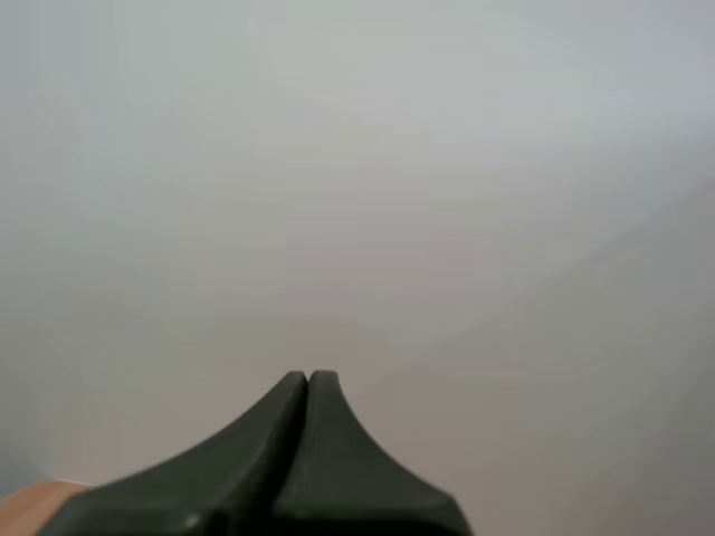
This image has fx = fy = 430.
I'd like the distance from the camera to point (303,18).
55.8 cm, roughly.
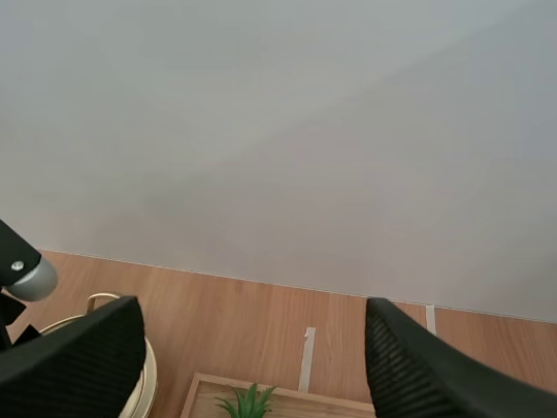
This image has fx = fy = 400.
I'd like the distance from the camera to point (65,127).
43.2 cm, roughly.
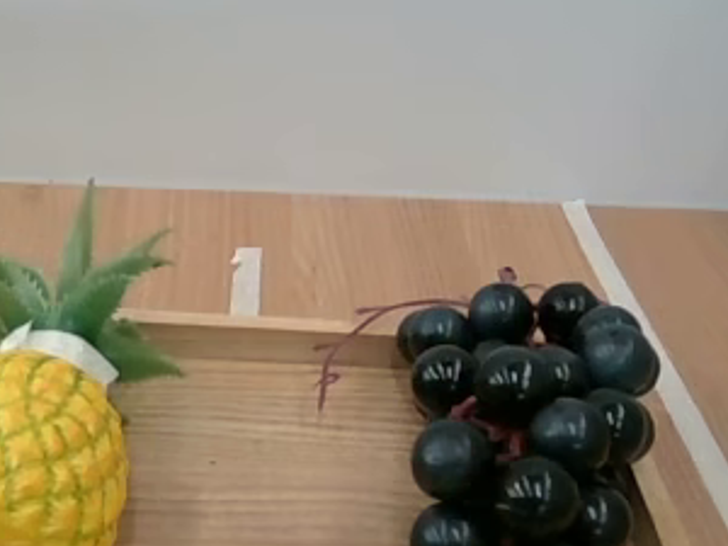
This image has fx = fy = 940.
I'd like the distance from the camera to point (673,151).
49.4 cm, roughly.
